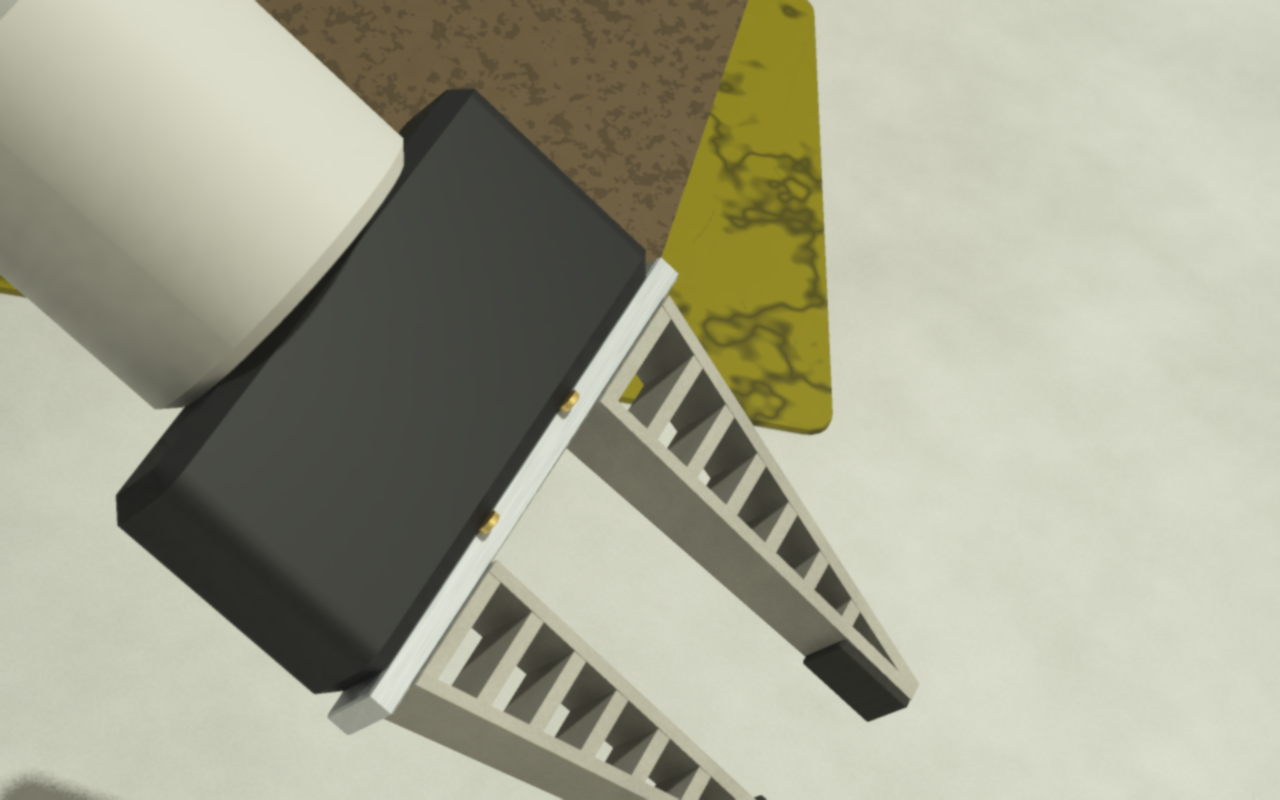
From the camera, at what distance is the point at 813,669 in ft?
1.910

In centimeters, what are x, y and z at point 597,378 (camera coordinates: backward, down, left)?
(-55.8, -0.4, 0.9)

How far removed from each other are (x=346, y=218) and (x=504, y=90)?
9.90 inches

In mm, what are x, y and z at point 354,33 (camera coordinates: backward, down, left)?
(-743, -98, 76)

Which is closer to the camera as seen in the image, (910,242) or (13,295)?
(13,295)

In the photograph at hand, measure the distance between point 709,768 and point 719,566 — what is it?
50mm

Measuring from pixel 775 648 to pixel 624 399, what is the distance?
94 millimetres

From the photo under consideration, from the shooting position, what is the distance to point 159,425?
0.765 m

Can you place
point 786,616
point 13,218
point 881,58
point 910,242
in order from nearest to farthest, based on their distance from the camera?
point 13,218 < point 786,616 < point 910,242 < point 881,58

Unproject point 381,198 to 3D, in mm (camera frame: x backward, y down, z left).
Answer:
(-513, -37, 48)

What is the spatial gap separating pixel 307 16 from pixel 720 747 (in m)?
0.222

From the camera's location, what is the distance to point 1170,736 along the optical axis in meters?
0.775

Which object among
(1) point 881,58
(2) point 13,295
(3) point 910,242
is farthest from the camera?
(1) point 881,58

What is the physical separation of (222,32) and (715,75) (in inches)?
10.00

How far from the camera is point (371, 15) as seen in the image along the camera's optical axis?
73.8 centimetres

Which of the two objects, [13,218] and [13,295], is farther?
[13,295]

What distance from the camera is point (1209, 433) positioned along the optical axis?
0.864 meters

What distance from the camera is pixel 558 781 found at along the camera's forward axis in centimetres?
53.4

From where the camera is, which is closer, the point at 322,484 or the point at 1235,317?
the point at 322,484

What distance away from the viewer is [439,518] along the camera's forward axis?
0.520m

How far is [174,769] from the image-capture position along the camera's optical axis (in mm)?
690

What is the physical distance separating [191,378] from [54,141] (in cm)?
5.0

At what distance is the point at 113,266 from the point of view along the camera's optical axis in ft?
1.635
